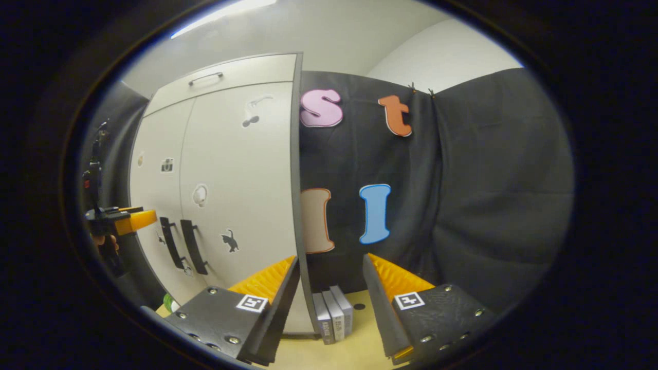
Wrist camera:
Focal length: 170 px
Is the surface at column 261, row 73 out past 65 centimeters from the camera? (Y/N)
N.
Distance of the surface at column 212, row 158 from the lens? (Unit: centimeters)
About 25.9 centimeters.
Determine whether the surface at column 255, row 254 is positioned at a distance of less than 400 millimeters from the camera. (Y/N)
Y.
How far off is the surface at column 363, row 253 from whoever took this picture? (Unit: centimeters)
About 70.2 centimeters.
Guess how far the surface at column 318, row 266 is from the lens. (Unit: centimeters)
About 66.7 centimeters.
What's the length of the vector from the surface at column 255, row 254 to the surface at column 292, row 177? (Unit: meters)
About 0.188 meters.
